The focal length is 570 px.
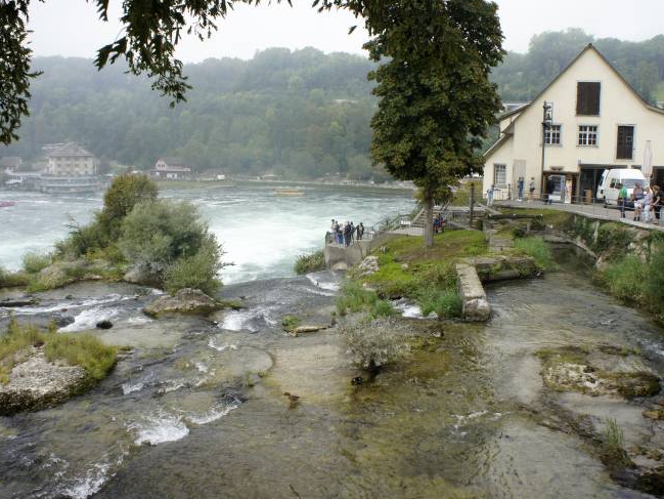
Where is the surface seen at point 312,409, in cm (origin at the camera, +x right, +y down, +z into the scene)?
(-35, 294, 1055)

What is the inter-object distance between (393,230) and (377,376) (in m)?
21.9

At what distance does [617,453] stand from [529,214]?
75.4ft

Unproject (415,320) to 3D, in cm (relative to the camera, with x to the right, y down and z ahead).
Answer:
(243, 204, 1644)

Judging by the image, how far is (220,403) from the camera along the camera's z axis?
11.1m

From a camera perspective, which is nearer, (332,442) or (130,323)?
(332,442)

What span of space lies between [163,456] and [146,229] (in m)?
20.2

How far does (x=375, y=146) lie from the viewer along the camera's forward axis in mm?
23958

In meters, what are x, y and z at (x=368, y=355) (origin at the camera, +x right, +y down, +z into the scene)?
(0.79, 2.26, 12.24)

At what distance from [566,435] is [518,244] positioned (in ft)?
51.9

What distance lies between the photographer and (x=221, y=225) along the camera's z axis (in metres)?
65.1

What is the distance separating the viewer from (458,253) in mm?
23671

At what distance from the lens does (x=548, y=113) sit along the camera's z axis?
3599cm

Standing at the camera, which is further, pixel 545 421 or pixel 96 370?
pixel 96 370

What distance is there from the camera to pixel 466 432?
9.34m

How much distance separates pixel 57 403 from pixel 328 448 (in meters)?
5.77

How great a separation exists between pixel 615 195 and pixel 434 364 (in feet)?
73.4

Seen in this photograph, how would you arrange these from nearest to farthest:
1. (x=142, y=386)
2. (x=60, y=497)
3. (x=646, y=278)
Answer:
1. (x=60, y=497)
2. (x=142, y=386)
3. (x=646, y=278)

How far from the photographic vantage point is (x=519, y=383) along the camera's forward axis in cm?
1133

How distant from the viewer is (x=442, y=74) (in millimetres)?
9829

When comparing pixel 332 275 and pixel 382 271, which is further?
pixel 332 275

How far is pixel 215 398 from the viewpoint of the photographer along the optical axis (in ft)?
37.2

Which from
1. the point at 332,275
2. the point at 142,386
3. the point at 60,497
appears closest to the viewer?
the point at 60,497
